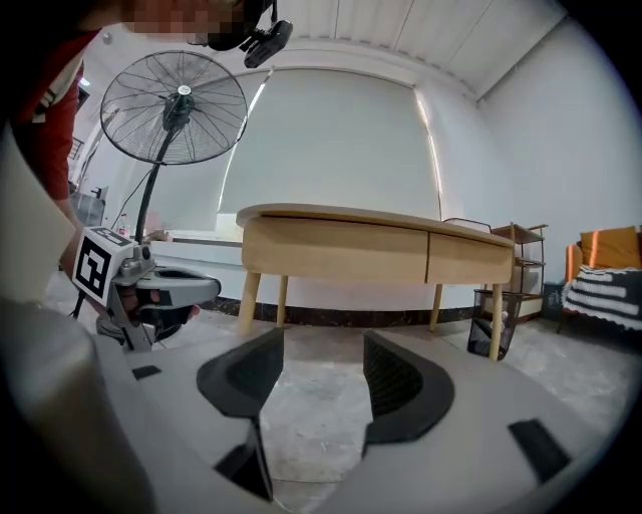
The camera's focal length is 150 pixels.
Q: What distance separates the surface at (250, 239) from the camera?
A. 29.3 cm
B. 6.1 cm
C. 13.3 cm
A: A
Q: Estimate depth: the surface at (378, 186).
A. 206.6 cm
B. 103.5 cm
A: B
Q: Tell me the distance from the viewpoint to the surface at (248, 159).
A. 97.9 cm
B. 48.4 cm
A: A
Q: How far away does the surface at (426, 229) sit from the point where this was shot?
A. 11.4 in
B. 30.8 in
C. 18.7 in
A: A
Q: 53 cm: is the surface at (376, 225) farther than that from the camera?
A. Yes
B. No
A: B
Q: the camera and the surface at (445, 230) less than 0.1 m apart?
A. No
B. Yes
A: A
